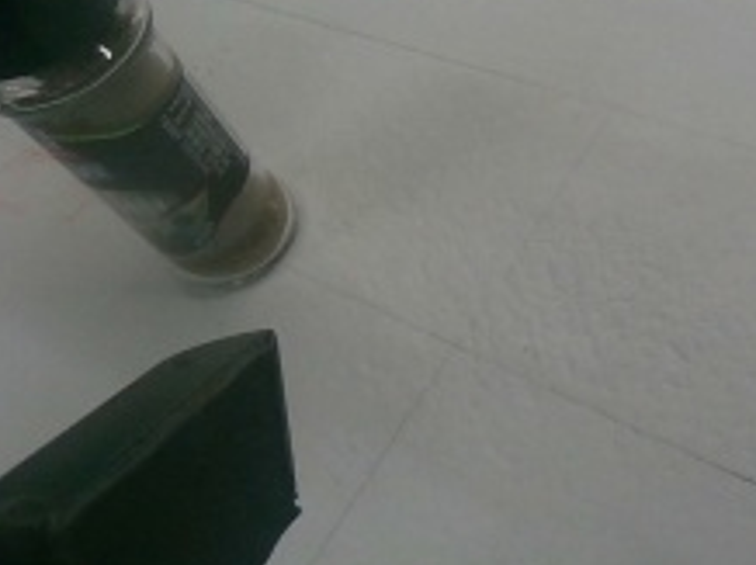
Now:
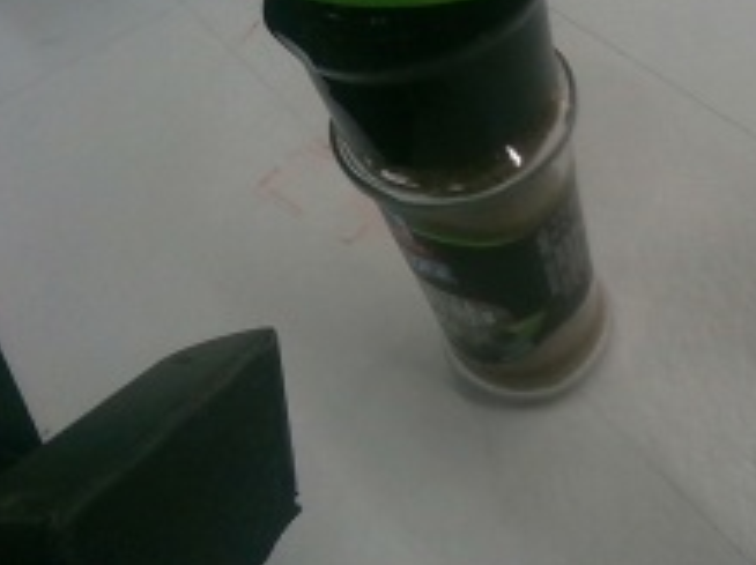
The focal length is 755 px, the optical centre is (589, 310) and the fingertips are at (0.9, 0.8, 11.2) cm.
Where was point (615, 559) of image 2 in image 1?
[329, 367]
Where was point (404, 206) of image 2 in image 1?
[31, 114]
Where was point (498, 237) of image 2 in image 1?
[125, 127]
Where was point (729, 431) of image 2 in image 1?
[401, 253]
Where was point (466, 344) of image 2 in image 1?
[162, 240]
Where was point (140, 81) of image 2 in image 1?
out of view
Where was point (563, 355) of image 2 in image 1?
[251, 231]
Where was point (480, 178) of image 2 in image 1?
[81, 75]
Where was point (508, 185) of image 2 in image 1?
[109, 75]
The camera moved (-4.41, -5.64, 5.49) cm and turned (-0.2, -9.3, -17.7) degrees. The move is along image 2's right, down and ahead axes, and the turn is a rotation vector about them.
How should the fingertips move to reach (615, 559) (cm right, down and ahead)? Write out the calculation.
Match in image 1: (329, 367)
Lens distortion: small
Without the rotation = (329, 367) rotated by (0.2, 9.3, 17.7) degrees = (454, 302)
Shift in y = 302 − 559 = -257 px
Pixels from centre = 302 − 310 = -8 px
Depth = (focal length × move down − pixels from centre × move ahead) / shift = (755 × (-5.64) − (-8) × 5.49) / (-257) = (-4258.2 − (-43.92)) / (-257) = -4214.28 / (-257) = 16.4 cm
Right of the camera = (x − centre x) × depth / focal length = (615 − 589) × 16.4 / 755 = 0.6 cm
Down from the camera = (y − centre y) × depth / focal length = (559 − 310) × 16.4 / 755 = 5.4 cm
From the fingertips = (right, down, depth) − fingertips = (0.6, 5.4, 16.4) − (0.9, 0.8, 11.2) = (-0.3, 4.6, 5.2) cm
Would the fingertips close on that exact spot? no
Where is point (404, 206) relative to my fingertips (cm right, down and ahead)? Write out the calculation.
Match in image 1: (31, 114)
Lens distortion: small
Without the rotation = (31, 114) rotated by (0.2, 9.3, 17.7) degrees = (275, 0)
Shift in y = 0 − 206 = -206 px
Pixels from centre = 0 − 310 = -310 px
Depth = (focal length × move down − pixels from centre × move ahead) / shift = (755 × (-5.64) − (-310) × 5.49) / (-206) = (-4258.2 − (-1701.9)) / (-206) = -2556.3 / (-206) = 12.4 cm
Right of the camera = (x − centre x) × depth / focal length = (404 − 589) × 12.4 / 755 = -3.0 cm
Down from the camera = (y − centre y) × depth / focal length = (206 − 310) × 12.4 / 755 = -1.7 cm
From the fingertips = (right, down, depth) − fingertips = (-3.0, -1.7, 12.4) − (0.9, 0.8, 11.2) = (-3.9, -2.5, 1.2) cm
Would the fingertips close on that exact spot? no
